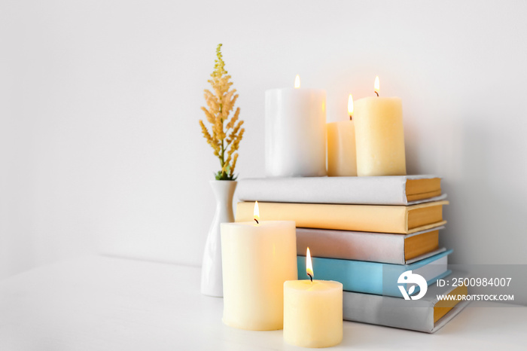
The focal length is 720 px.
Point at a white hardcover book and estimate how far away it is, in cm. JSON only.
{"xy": [343, 189], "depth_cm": 74.8}
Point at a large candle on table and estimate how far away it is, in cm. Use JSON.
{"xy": [257, 272], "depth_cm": 70.7}
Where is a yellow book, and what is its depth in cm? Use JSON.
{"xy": [350, 215], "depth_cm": 74.2}
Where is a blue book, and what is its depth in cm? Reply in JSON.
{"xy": [379, 274], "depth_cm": 71.8}
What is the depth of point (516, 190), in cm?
78.0
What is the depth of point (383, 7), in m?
0.86
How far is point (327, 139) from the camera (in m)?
0.85
